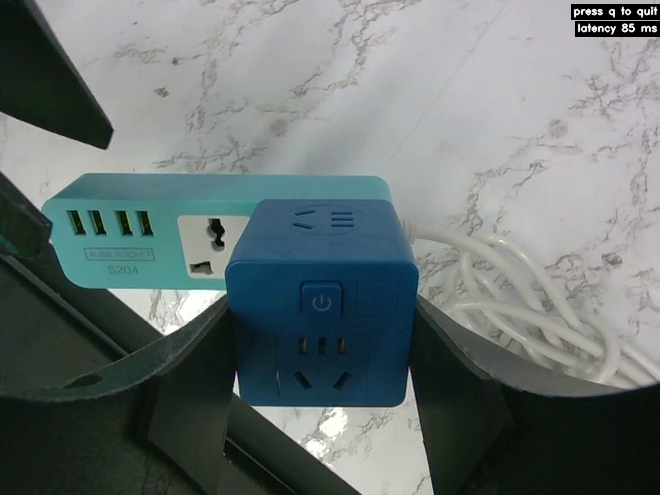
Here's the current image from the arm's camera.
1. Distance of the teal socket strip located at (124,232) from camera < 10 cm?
No
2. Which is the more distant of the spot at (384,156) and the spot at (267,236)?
spot at (384,156)
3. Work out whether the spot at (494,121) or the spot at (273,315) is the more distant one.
spot at (494,121)
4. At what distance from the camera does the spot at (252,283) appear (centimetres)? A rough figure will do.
12
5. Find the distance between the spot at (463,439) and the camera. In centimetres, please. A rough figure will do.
9
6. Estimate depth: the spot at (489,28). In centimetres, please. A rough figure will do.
28
